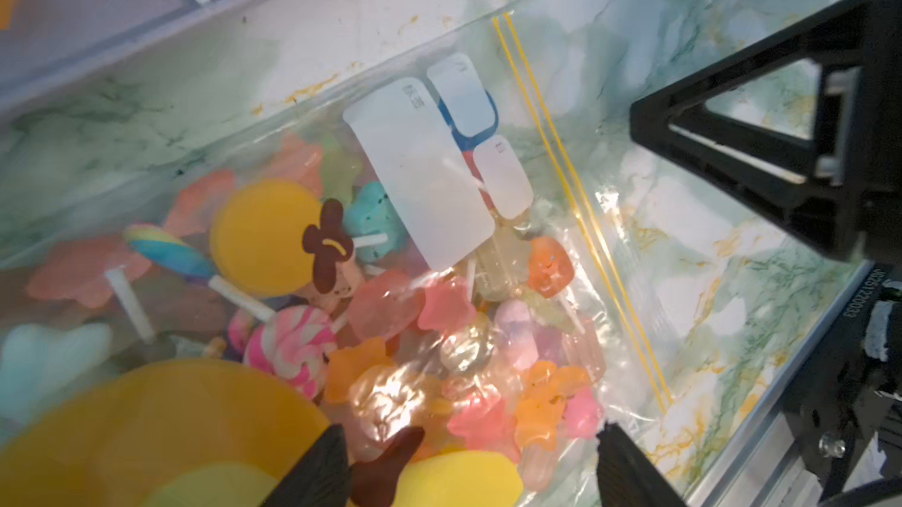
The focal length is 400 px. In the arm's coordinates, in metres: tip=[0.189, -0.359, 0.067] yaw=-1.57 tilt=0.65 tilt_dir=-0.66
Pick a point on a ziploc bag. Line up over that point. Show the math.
Ziploc bag: pixel (420, 175)
Spot straight below the gripper: (422, 395)
Offset right in the image ≈ 0.001 m
Offset up in the image ≈ 0.065 m
Image right, in the arm's axes = (cos(yaw), sin(yaw)) = (cos(-1.57), sin(-1.57)) = (0.001, -1.000)
Image up, in the arm's axes = (-sin(yaw), cos(yaw)) = (1.000, 0.001)
Move = offset right · image right + offset up · image up = 0.001 · (0.001, -1.000) + 0.065 · (1.000, 0.001) = (0.065, -0.001) m
New position = tip + move = (0.189, -0.359) + (0.065, -0.001) = (0.254, -0.360) m
Distance to move = √(0.065² + (-0.001)²) = 0.065 m
Lined up to begin with (within 0.02 m)? 0.065 ≥ 0.02, so no
